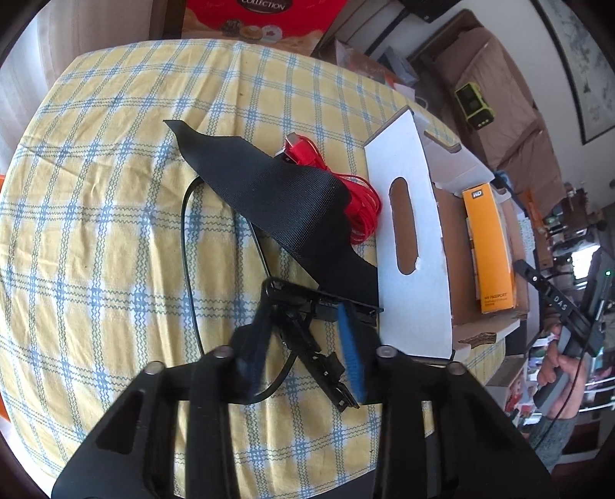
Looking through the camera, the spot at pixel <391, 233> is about 0.16 metres away.
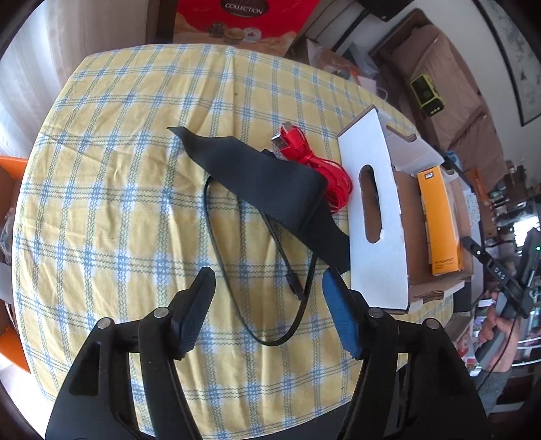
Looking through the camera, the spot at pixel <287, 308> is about 0.15 metres away.
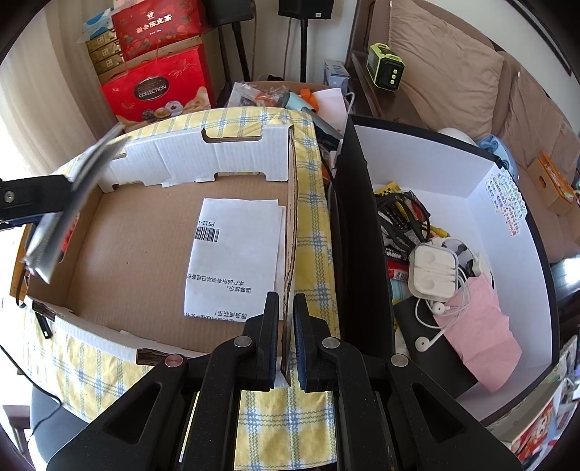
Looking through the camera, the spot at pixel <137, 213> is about 0.20 metres away.
